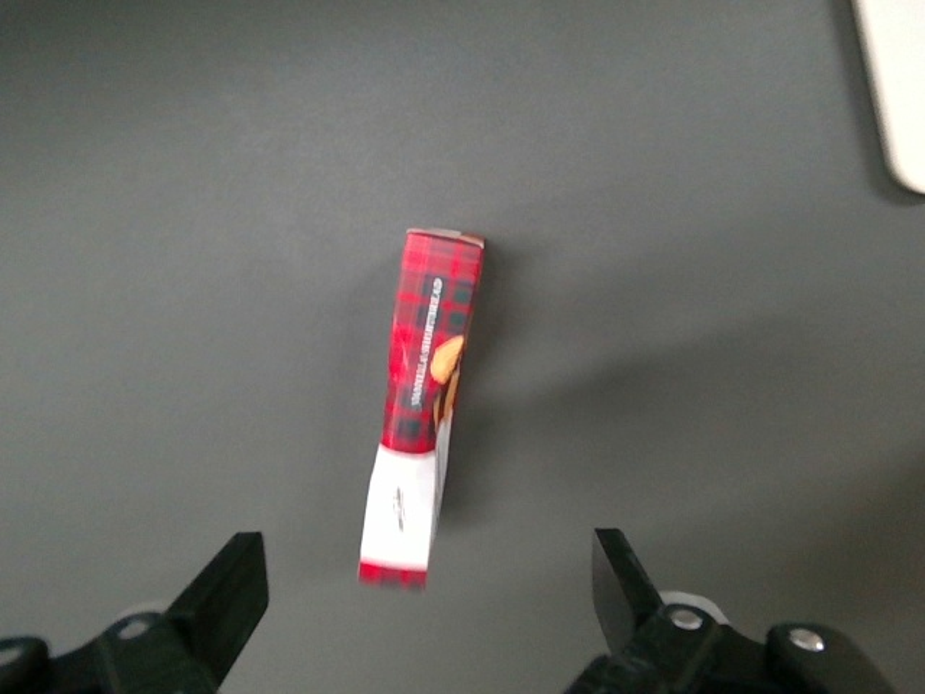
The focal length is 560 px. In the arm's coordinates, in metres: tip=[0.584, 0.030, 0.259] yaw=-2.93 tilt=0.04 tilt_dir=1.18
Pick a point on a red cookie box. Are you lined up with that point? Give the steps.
Red cookie box: pixel (422, 392)
Spot straight below the gripper: (449, 393)
Gap right in the picture ≈ -0.015 m
Gap up in the picture ≈ 0.003 m
Picture right, in the arm's axes = (cos(yaw), sin(yaw)) = (cos(-2.93), sin(-2.93)) = (-0.978, -0.210)
Picture up, in the arm's axes = (-sin(yaw), cos(yaw)) = (0.210, -0.978)
Move = gap right * picture right + gap up * picture up = -0.015 * (-0.978, -0.210) + 0.003 * (0.210, -0.978) = (0.015, 0.000) m
New position = tip + move = (0.584, 0.030) + (0.015, 0.000) = (0.599, 0.030) m
Length of the move = sqrt(0.015^2 + 0.000^2) = 0.015 m
Lined up (within 0.02 m)? 0.015 < 0.02, so yes
